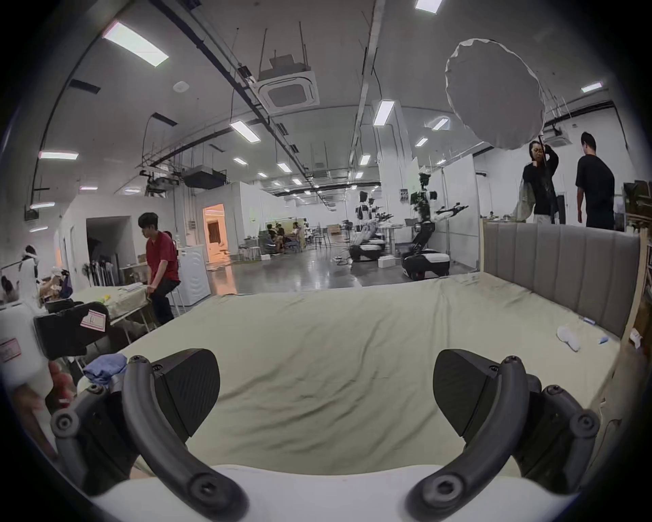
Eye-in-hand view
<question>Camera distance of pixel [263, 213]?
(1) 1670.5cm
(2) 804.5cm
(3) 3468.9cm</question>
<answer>2</answer>
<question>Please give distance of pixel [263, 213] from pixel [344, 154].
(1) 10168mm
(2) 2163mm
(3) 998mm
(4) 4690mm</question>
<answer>4</answer>
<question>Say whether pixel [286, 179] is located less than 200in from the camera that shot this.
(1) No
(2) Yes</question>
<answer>1</answer>
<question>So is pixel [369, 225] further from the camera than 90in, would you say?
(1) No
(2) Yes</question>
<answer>2</answer>
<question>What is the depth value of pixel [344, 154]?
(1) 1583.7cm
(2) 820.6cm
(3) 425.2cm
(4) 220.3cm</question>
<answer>2</answer>
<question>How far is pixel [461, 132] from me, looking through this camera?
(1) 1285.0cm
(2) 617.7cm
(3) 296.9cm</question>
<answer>2</answer>
